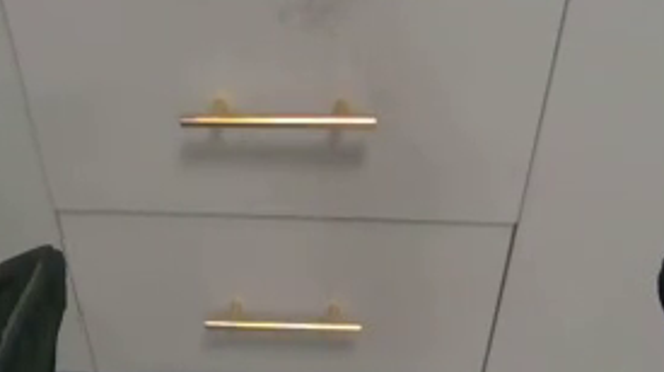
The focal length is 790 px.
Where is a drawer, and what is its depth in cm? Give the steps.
Location: (150, 35)
Edge pixels: (26, 79), (542, 95)
Size in the image = √((542 - 26)² + (95 - 79)²) = 516 px
True size ≈ 39.6 cm
Depth = focal length × true size / size in the image = 790 × 39.6 / 516 = 60.6 cm
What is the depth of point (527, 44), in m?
0.57
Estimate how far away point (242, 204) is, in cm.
68.2
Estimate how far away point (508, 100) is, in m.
0.60
